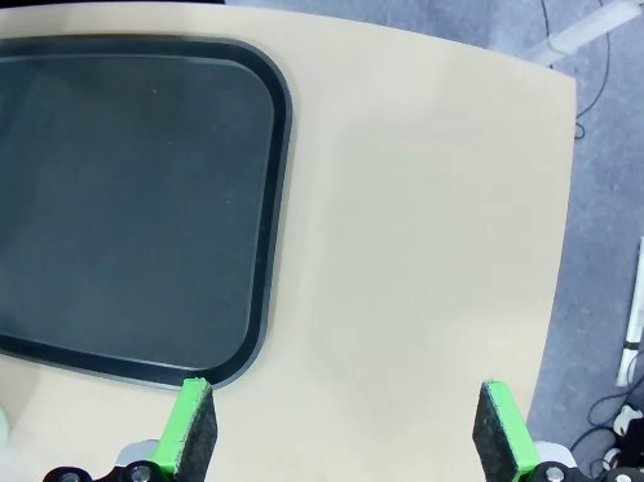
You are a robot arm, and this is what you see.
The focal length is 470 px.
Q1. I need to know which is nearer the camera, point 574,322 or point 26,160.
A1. Point 26,160.

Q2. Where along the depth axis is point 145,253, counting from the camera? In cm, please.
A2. About 34.1 centimetres.

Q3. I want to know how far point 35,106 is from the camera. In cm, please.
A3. About 32.9 centimetres.

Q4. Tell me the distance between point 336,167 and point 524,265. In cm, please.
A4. About 17.2 centimetres.

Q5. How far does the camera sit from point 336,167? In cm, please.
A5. About 34.7 centimetres.

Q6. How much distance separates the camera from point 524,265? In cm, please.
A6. About 35.8 centimetres.

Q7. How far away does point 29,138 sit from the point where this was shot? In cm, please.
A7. About 33.1 centimetres.

